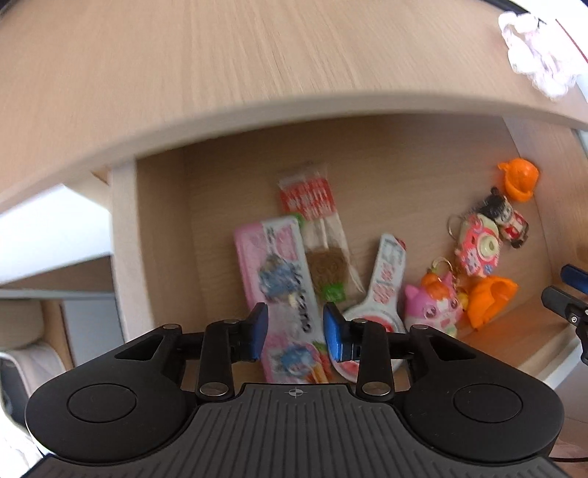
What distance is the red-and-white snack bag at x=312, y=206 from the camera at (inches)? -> 8.1 in
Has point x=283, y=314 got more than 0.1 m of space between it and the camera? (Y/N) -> Y
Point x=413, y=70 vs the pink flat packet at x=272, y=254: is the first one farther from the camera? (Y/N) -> N
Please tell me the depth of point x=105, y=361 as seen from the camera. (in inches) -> 2.4 in
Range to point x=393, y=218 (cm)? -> 21.1 cm
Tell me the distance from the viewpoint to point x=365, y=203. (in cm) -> 21.1 cm
